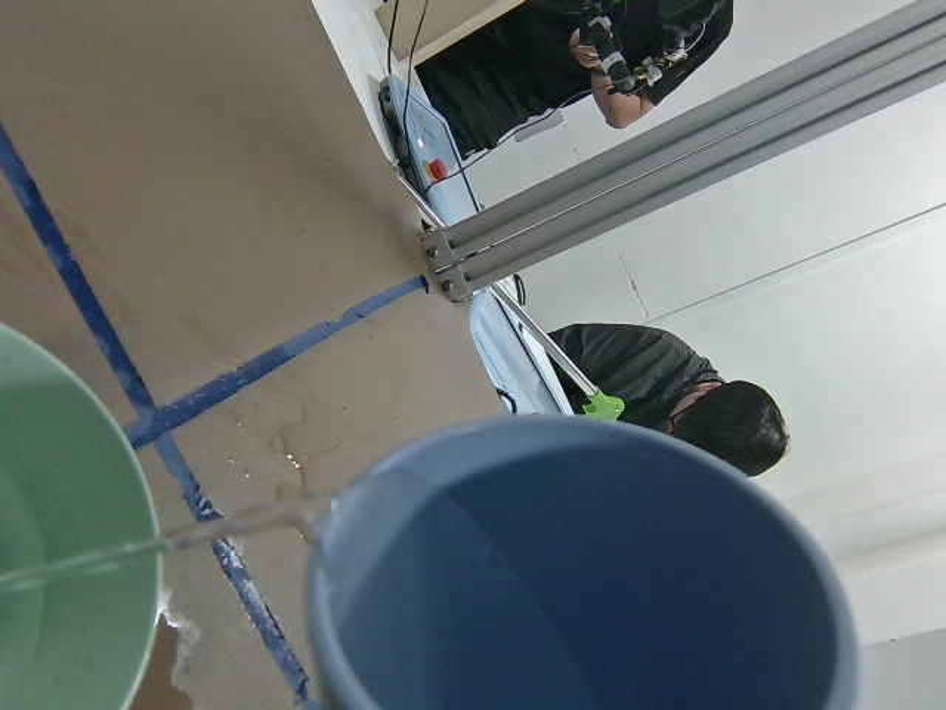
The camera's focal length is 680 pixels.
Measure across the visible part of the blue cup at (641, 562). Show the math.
Real size ≈ 12.0 cm
Edge pixels: (312, 562), (827, 562)
Size in pixels = 827 - 312 = 515 px
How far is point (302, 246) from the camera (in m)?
0.43
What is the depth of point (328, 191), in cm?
49.1
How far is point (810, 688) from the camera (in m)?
0.15
